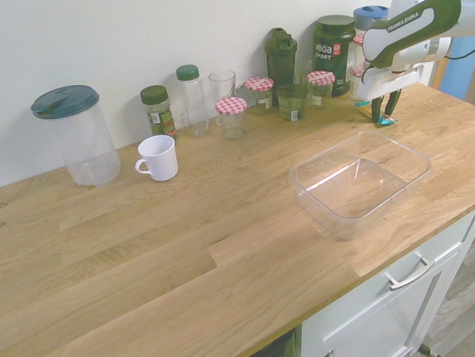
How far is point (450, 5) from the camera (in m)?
0.501
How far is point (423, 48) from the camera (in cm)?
66.6
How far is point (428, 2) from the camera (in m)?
0.536
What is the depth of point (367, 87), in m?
0.820
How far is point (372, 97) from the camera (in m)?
0.849
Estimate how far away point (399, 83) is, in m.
0.866
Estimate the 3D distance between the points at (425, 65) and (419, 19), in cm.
33.8
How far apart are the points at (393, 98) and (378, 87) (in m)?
0.103
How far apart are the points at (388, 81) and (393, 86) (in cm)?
2.8
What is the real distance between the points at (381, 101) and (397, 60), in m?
0.221
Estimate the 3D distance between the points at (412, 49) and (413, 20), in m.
0.104
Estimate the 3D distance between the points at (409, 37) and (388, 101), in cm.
36.5
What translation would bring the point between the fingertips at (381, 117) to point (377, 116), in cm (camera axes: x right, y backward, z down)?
-2.4, 3.3, -0.1
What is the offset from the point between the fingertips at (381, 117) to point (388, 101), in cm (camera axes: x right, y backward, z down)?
1.4, 1.9, -4.3
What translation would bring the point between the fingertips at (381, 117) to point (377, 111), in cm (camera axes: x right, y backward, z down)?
-2.8, 4.4, -1.2
